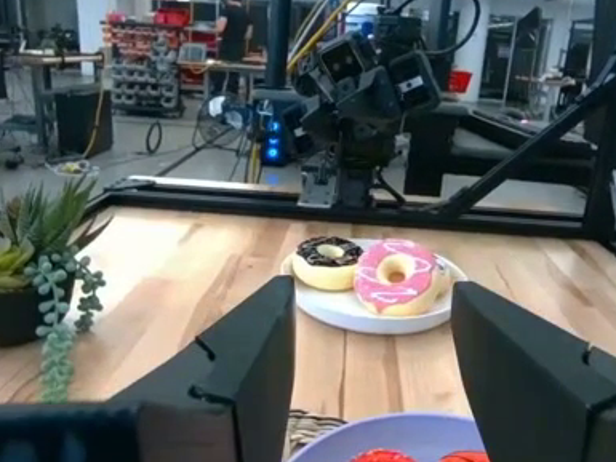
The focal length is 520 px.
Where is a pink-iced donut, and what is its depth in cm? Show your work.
Location: (399, 278)
Edge pixels: (355, 271), (441, 284)
Size in pixels = √((441 - 355)² + (284 - 271)²) = 87 px
True size ≈ 8.7 cm
Depth = focal length × true size / size in pixels = 520 × 8.7 / 87 = 52.0 cm
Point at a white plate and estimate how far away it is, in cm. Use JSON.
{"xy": [335, 309], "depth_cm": 47.2}
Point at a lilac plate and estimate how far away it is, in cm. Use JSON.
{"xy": [428, 437], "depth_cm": 31.4}
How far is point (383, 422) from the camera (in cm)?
31.5
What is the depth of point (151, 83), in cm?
456.9
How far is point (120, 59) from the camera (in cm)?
450.0
